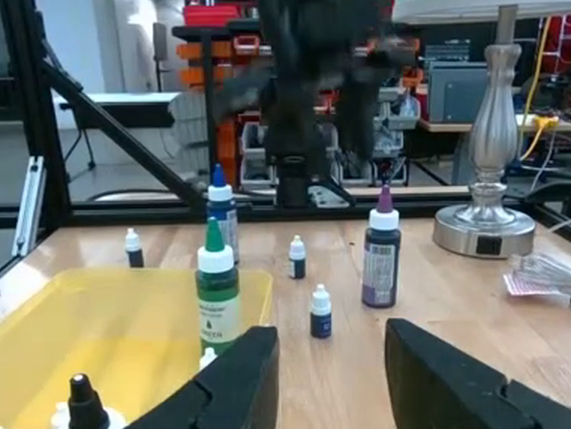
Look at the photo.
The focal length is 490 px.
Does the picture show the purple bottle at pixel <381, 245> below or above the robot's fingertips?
In the picture, the purple bottle at pixel <381, 245> is above the robot's fingertips.

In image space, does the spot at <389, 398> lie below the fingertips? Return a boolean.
True.

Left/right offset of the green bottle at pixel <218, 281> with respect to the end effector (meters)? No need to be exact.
0.06 meters left or so.

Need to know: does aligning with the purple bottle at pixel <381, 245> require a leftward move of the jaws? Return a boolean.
false

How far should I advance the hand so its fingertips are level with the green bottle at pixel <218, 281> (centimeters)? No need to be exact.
Looks like 24 centimeters.

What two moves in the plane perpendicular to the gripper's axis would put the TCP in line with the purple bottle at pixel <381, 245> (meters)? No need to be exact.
Move 0.08 meters right and 0.10 meters down.

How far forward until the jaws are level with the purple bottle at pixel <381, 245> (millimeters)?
Around 337 millimeters forward.

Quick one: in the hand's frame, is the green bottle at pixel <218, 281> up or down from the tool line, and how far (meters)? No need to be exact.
Shift 0.09 meters down.

